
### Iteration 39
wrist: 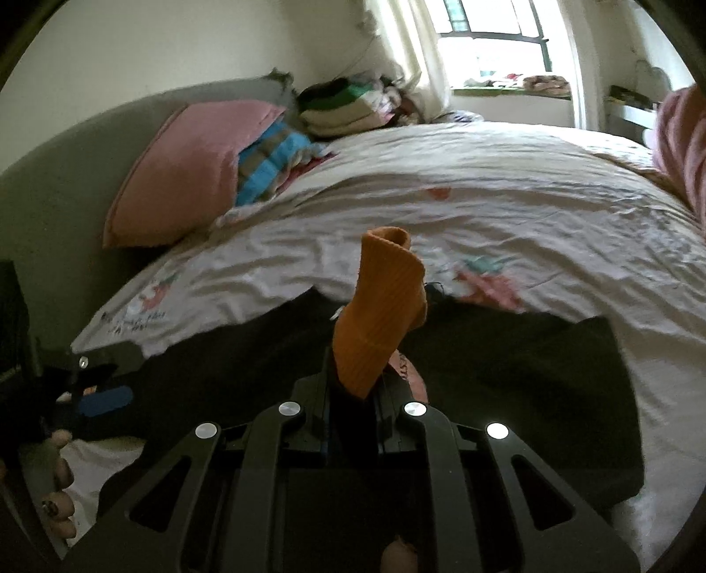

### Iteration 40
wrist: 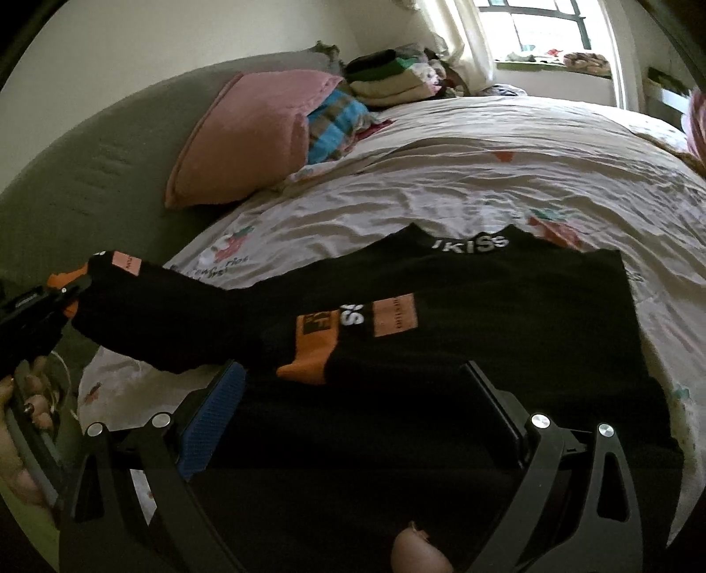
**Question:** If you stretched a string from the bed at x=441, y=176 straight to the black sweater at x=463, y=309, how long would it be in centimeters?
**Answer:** 32 centimeters

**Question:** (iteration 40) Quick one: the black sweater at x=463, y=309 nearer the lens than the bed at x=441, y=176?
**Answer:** Yes

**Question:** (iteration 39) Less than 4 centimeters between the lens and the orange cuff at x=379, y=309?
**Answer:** No

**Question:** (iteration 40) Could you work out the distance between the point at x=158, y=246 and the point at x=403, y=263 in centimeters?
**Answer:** 70 centimeters

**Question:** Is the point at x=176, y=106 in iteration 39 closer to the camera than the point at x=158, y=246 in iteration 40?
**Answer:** No

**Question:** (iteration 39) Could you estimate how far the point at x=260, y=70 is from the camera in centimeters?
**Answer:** 136 centimeters

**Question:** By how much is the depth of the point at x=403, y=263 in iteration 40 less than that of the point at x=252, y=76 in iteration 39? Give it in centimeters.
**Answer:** 100 centimeters

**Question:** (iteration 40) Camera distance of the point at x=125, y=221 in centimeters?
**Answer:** 54 centimeters

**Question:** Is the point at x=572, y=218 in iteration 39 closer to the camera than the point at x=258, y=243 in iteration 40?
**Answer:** Yes

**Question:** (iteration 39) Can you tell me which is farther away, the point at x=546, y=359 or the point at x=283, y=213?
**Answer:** The point at x=283, y=213

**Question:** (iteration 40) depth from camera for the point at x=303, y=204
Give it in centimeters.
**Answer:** 55 centimeters

